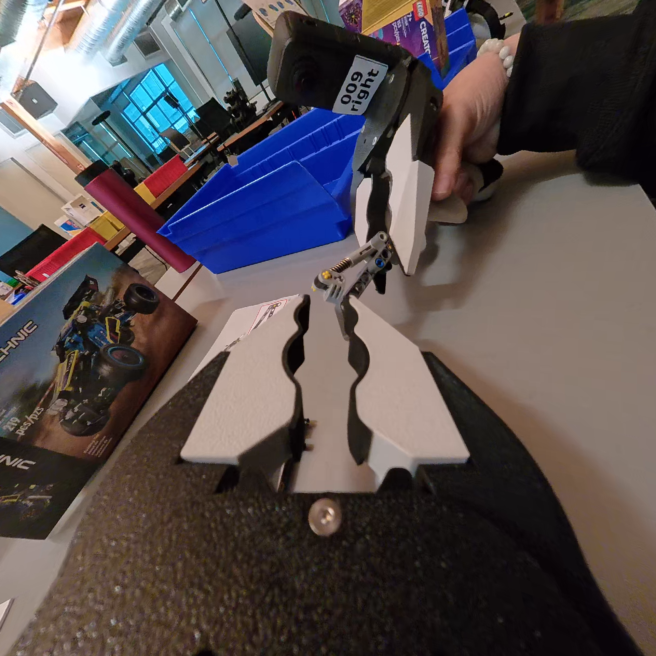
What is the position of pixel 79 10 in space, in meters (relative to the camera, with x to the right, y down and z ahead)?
(-4.292, -5.482, 4.746)

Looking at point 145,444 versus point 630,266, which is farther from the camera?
point 630,266

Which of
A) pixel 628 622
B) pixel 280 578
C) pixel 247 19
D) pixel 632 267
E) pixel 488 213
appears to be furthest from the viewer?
pixel 247 19

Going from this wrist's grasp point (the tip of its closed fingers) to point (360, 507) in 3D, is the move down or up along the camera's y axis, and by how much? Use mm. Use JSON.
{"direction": "down", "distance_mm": 48}

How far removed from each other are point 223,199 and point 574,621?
37.6 centimetres

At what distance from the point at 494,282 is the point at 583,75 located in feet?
0.43

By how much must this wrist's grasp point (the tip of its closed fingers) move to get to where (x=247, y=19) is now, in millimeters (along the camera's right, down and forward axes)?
(-1315, -5032, 4346)

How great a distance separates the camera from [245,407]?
0.248 feet

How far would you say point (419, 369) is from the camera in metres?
0.09

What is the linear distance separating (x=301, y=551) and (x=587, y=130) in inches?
10.82

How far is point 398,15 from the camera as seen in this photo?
435 mm

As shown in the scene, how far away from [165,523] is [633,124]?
0.922 ft

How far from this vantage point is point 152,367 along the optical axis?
33.0cm

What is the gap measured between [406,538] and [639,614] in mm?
111

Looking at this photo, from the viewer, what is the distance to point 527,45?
178 millimetres

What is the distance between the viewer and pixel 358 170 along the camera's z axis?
0.746ft

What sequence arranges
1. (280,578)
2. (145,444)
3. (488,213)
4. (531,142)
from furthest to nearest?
(488,213)
(531,142)
(145,444)
(280,578)

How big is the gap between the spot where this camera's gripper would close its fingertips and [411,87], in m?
0.15

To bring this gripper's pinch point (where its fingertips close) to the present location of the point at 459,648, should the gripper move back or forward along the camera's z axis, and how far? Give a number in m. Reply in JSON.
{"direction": "back", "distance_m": 0.116}

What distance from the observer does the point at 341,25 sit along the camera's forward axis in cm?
465.1

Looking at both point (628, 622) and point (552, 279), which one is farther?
point (552, 279)

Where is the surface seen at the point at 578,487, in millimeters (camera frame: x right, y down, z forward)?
(102, 65, 112)

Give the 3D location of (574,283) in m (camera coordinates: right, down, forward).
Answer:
(0.147, -0.026, 0.164)

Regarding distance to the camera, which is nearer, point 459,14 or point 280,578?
point 280,578

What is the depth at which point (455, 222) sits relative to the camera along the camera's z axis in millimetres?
186

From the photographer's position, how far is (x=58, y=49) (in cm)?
496.3

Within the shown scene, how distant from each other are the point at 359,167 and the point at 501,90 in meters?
0.11
